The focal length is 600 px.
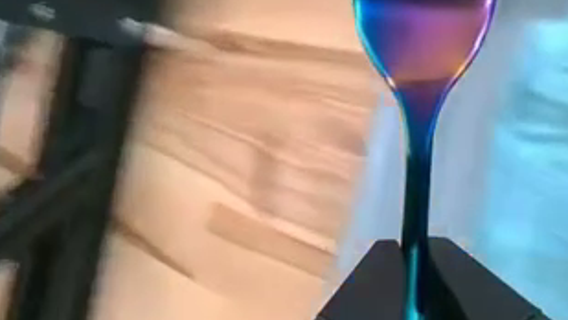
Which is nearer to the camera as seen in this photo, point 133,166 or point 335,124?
point 335,124

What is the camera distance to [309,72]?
0.285 metres

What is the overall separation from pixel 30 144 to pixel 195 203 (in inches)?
7.46

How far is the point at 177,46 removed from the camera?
357 mm

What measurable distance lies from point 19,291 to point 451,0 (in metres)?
0.395

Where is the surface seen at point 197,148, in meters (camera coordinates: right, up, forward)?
(-0.046, 0.007, 0.338)

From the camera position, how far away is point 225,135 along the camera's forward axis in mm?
323

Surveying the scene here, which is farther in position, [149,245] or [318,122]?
[149,245]

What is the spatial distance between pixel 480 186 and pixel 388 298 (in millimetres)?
149

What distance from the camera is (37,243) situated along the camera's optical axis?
0.406 m

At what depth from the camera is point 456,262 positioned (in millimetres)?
90

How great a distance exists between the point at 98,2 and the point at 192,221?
0.143 metres

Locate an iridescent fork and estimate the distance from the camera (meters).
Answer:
(423, 2), 0.099 meters

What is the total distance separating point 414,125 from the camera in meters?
0.101

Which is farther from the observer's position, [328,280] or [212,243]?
[212,243]

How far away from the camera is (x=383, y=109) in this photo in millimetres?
233

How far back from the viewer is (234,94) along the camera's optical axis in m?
0.320

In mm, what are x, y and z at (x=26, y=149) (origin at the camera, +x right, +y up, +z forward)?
(-188, 7, 465)
